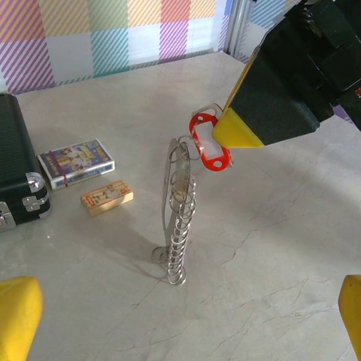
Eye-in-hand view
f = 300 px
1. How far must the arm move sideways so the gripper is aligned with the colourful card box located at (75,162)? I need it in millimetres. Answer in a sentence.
The horizontal offset in the image from the tool tip to the colourful card box located at (75,162) is 153 millimetres to the left.
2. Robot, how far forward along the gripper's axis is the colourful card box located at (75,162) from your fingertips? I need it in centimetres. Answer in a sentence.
Along the tool axis, the colourful card box located at (75,162) sits beyond the tool tip by 30.7 centimetres.
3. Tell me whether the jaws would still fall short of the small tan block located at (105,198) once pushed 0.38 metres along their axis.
No
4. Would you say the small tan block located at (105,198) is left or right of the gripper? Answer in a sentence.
Horizontally, the small tan block located at (105,198) is offset from the gripper to the left.
